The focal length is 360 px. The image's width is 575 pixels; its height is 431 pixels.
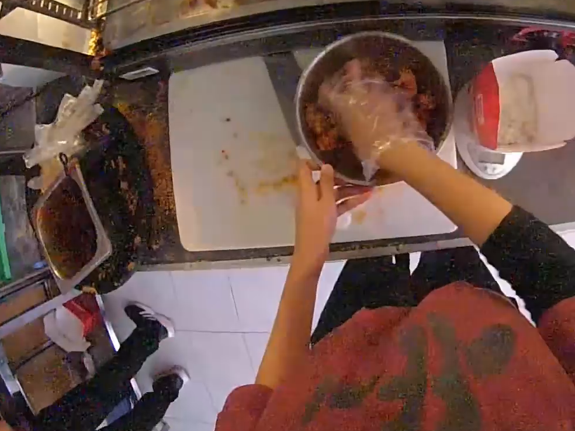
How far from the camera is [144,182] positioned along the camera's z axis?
1.850 feet

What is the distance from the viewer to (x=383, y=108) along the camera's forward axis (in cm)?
38.4

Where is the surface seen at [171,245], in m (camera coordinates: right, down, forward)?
(-0.201, 0.051, 0.594)

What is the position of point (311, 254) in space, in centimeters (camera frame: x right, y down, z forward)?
(2.6, 4.2, 39.0)

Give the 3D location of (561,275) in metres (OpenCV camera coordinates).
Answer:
(0.227, 0.055, 0.236)

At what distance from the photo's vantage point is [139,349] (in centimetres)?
159.4

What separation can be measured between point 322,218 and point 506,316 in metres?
0.226

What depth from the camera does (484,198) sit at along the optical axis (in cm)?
30.0

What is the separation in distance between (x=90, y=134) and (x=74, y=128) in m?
0.037

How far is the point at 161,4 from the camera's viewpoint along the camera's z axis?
40.9 centimetres

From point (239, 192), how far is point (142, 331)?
1372 mm

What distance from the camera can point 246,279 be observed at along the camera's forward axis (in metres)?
1.555

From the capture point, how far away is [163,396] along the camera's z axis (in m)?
1.611

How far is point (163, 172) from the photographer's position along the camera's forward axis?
1.879 feet

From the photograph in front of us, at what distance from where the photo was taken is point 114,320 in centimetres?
158.6
